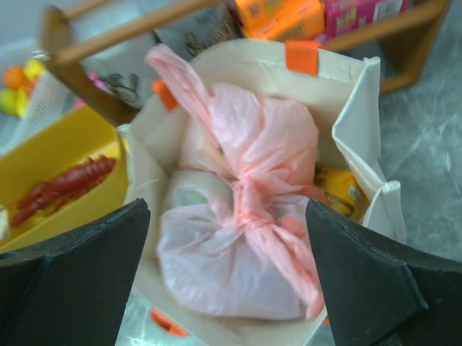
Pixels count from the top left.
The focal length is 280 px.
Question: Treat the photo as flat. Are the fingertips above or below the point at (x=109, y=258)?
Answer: Above.

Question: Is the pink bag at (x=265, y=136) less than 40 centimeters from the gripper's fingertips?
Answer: Yes.

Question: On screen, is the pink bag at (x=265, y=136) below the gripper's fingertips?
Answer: No.

